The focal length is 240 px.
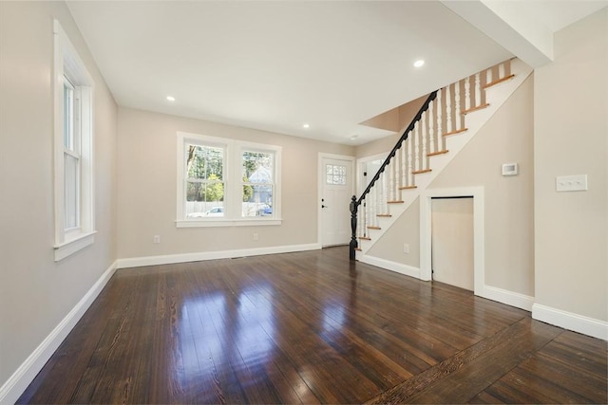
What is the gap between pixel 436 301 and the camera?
2.44 m

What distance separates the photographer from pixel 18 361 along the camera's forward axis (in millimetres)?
1202

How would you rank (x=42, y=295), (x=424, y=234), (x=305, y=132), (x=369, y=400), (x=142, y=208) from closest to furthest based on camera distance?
(x=369, y=400)
(x=42, y=295)
(x=424, y=234)
(x=142, y=208)
(x=305, y=132)

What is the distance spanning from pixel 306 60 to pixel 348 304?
2.50 m

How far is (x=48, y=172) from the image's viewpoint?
1.54 m

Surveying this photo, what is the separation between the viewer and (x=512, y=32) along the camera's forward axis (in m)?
1.69

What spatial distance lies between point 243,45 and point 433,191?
2.72 m

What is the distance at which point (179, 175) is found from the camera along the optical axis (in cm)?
397

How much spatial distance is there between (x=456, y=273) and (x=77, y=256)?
3.91 metres

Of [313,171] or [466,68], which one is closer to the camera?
[466,68]

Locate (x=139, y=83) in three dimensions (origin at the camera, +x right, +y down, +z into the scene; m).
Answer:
(-2.03, -1.46, 2.92)

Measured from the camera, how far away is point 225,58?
2.39 meters

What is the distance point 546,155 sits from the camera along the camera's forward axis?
2.02 m

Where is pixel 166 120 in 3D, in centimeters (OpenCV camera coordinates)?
(-225, -134, 390)

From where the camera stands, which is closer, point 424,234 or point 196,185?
point 424,234

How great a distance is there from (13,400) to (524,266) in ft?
12.1

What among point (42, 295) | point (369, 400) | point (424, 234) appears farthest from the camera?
point (424, 234)

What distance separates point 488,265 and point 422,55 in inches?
89.2

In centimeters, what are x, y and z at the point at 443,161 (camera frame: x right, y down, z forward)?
(173, -51, 295)

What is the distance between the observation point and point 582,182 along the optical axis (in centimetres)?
183

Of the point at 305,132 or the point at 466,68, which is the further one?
the point at 305,132

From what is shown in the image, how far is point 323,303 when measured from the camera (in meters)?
2.35

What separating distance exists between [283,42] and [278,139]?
272 cm
